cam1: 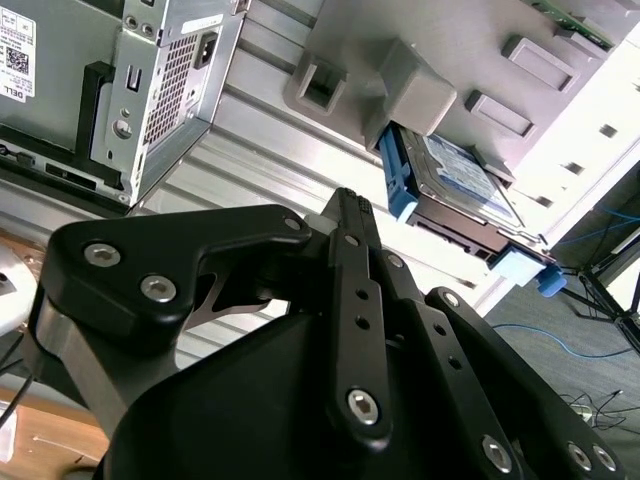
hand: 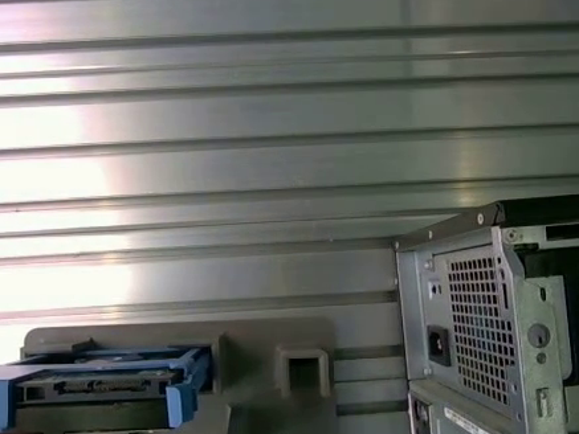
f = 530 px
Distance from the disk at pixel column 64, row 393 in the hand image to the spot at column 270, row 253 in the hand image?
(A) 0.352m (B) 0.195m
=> B
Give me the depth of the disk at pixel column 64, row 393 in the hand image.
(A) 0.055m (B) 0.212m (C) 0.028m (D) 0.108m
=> B
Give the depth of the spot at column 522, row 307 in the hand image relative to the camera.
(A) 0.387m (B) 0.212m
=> B
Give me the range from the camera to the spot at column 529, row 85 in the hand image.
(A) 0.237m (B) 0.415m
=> B
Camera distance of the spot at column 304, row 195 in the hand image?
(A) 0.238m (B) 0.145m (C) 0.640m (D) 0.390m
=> D
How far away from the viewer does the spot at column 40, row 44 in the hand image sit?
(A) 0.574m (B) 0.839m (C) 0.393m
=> C
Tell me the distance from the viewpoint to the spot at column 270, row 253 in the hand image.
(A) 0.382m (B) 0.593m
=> A
